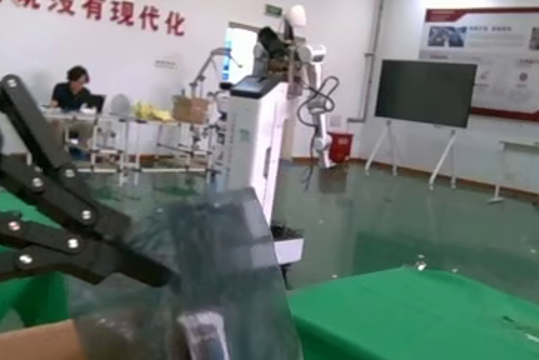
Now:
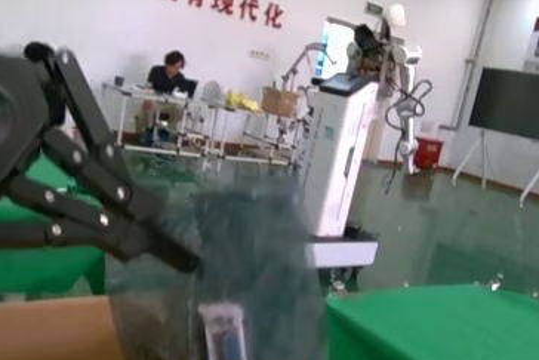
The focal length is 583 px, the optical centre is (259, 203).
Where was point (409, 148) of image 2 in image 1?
[323, 144]
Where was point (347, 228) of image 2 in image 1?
[272, 228]
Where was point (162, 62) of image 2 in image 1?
[65, 79]
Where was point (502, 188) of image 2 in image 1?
[412, 174]
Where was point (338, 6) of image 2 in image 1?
[238, 10]
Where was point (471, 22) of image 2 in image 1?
[367, 18]
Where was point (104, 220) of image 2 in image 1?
[73, 243]
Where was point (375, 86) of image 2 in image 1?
[284, 86]
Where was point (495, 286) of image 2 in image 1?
[421, 267]
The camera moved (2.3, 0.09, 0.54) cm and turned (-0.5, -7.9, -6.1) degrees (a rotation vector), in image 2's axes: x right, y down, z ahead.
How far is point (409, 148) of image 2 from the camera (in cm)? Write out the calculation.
Match in image 1: (323, 144)
Lens distortion: small
Without the rotation = (323, 144) rotated by (0.5, 7.9, 6.1) degrees = (413, 149)
Parallax in x = 413 - 409 = 4 px, too small to triangulate
Depth by eye: about 339.2 cm
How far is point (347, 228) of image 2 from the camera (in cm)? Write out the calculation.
Match in image 1: (272, 228)
Lens distortion: small
Without the rotation = (272, 228) rotated by (0.5, 7.9, 6.1) degrees = (351, 229)
Parallax in x = 351 - 347 = 4 px, too small to triangulate
Depth by eye: about 359.0 cm
